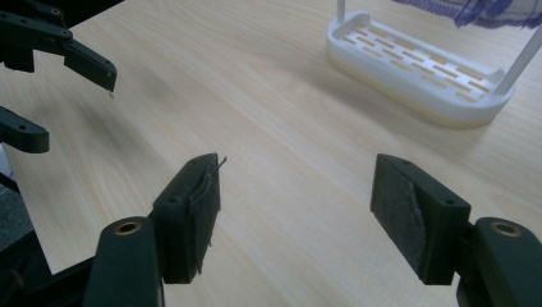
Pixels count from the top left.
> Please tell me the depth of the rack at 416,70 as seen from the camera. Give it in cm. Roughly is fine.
25 centimetres.
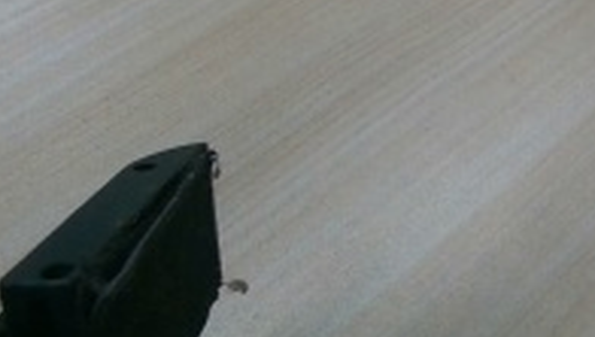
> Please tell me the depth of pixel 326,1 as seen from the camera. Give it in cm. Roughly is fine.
17 centimetres.
